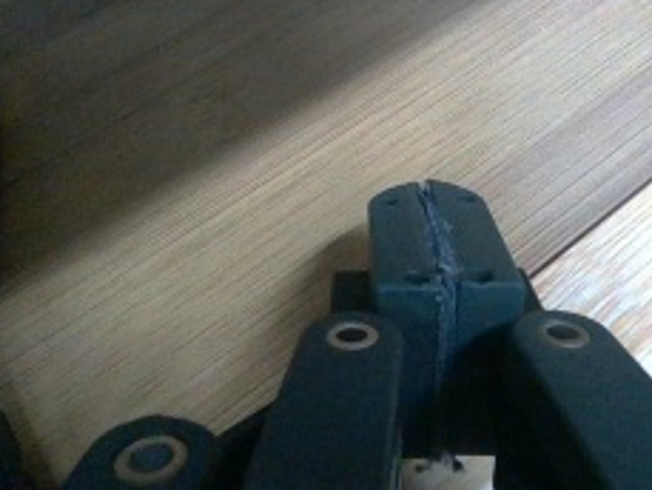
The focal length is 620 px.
Does the surface at <126, 89> appear closer to the camera than the surface at <197, 360> in this picture?
(1) Yes
(2) No
-> (2)
Of the two, the surface at <72, 243> and the surface at <132, 32>, which is closest to the camera?
(1) the surface at <72, 243>
(2) the surface at <132, 32>
-> (1)
What's the range from the camera to the surface at <280, 351>?
(1) 11.3 centimeters
(2) 2.1 centimeters
(3) 6.4 centimeters
(4) 3.6 centimeters
-> (1)
Give me the depth of the surface at <251, 101>.
(1) 14.1 centimeters
(2) 65.3 centimeters
(3) 30.4 centimeters
(4) 6.6 centimeters
-> (1)
What's the depth of the surface at <360, 89> in this frame?
(1) 4.1 centimeters
(2) 2.2 centimeters
(3) 7.6 centimeters
(4) 13.9 centimeters
-> (4)
What distance is there between the surface at <360, 89> and the surface at <72, 243>?
(1) 6.9 centimeters
(2) 3.9 centimeters
-> (1)
distance the surface at <197, 360> and the surface at <251, 101>
(1) 4.0 centimeters
(2) 6.0 centimeters
-> (2)
